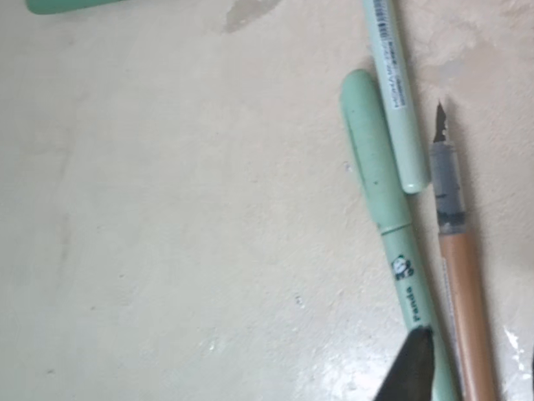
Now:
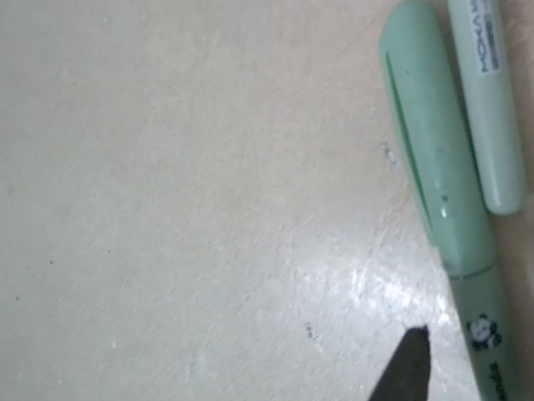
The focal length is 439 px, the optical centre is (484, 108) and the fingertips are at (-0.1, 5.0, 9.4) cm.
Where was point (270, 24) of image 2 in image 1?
[278, 96]
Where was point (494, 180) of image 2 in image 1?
[407, 171]
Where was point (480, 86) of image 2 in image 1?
[395, 115]
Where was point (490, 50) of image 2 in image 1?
[400, 95]
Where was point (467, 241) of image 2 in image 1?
[391, 209]
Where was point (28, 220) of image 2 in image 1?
[108, 247]
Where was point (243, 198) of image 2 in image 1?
[256, 210]
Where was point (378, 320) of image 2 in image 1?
[341, 283]
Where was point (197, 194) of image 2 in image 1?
[226, 211]
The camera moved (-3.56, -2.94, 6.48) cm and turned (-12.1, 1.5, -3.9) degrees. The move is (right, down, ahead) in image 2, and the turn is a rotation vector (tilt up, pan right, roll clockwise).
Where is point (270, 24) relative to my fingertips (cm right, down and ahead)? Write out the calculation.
Match in image 1: (278, 96)
Lens distortion: small, but non-square pixels can throw off triangulation
Estimated depth ≈ 11.6 cm
Right of the camera = (x − centre x) × depth / focal length = (270 − 484) × 11.6 / 439 = -5.7 cm
Down from the camera = (y − centre y) × depth / focal length = (24 − 108) × 11.6 / 439 = -2.2 cm
Offset = (right, down, depth) − fingertips = (-5.7, -2.2, 11.6) − (-0.1, 5.0, 9.4) = (-5.6, -7.2, 2.2) cm
Between the fingers? no
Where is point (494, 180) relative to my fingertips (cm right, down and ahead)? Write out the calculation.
Match in image 1: (407, 171)
Lens distortion: small
Without the rotation = (407, 171) rotated by (12.1, -1.5, 3.9) degrees = (395, 72)
Shift in y = 72 − 180 = -108 px
Pixels from centre = 72 − 108 = -36 px
Depth = (focal length × move down − pixels from centre × move ahead) / shift = (439 × (-2.94) − (-36) × 6.48) / (-108) = (-1290.66 − (-233.28)) / (-108) = -1057.38 / (-108) = 9.8 cm
Right of the camera = (x − centre x) × depth / focal length = (494 − 484) × 9.8 / 439 = 0.2 cm
Down from the camera = (y − centre y) × depth / focal length = (180 − 108) × 9.8 / 439 = 1.6 cm
Offset = (right, down, depth) − fingertips = (0.2, 1.6, 9.8) − (-0.1, 5.0, 9.4) = (0.3, -3.4, 0.4) cm
Between the fingers? no
